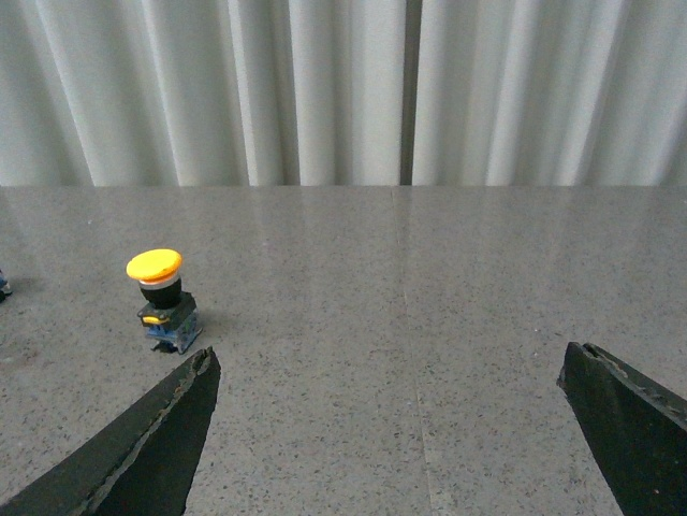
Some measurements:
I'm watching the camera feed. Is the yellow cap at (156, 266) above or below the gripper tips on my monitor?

Above.

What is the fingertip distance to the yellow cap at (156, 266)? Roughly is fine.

25 centimeters.

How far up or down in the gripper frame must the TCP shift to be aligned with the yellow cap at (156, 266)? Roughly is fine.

9 centimeters down.

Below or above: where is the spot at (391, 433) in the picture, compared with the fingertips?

Below.

